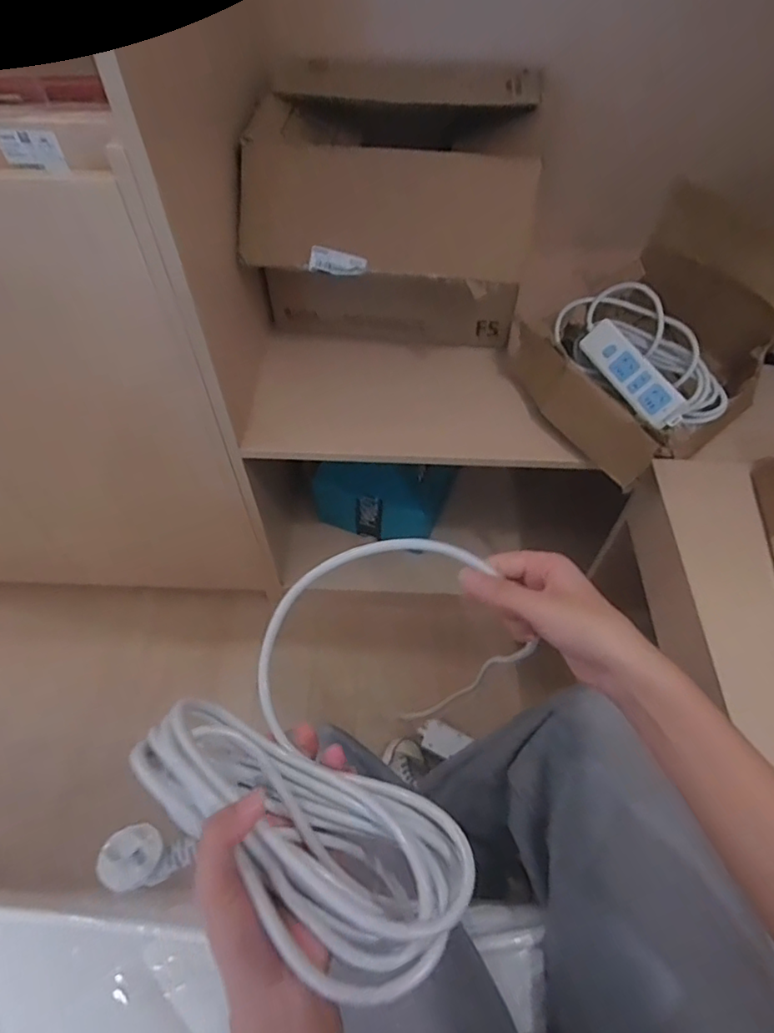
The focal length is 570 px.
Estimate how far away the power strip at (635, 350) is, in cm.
82.7
